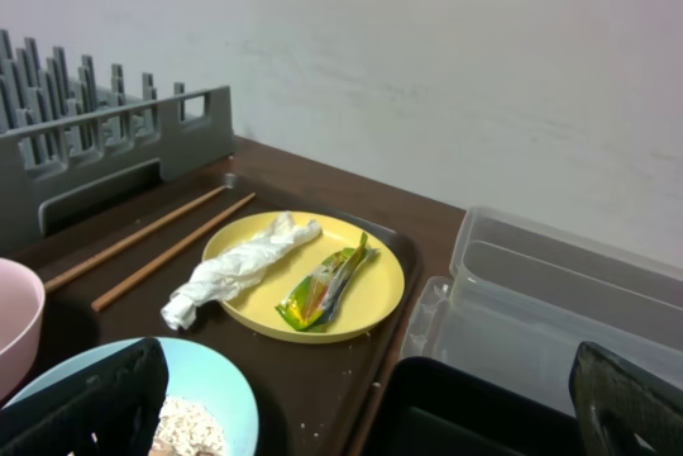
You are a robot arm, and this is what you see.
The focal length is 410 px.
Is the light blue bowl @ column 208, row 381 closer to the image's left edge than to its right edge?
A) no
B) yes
B
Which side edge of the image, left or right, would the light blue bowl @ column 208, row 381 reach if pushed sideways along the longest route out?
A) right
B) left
A
